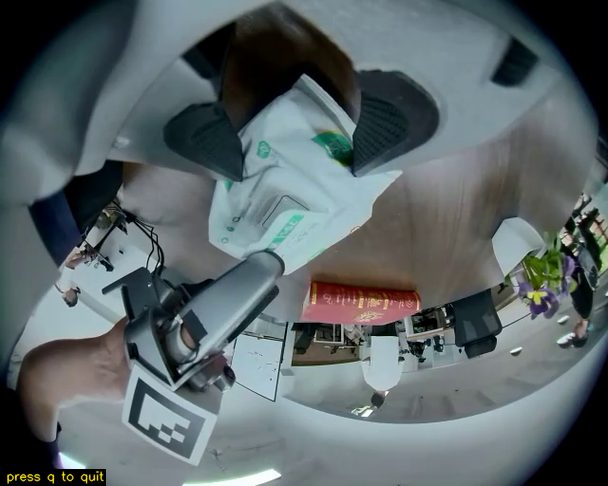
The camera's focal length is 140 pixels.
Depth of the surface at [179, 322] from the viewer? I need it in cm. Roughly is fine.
I'd estimate 8 cm.
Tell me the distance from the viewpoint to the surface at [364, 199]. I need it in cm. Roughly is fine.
I'd estimate 11 cm.
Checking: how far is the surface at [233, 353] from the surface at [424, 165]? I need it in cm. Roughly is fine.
I get 342 cm.
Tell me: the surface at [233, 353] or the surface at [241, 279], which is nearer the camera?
I'd say the surface at [241, 279].
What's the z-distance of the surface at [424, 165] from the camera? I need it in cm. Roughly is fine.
I'd say 10 cm.
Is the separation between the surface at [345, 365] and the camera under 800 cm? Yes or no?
Yes.
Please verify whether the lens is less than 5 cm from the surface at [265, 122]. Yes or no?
No.
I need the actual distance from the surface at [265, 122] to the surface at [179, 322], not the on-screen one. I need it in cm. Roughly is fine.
Approximately 14 cm.
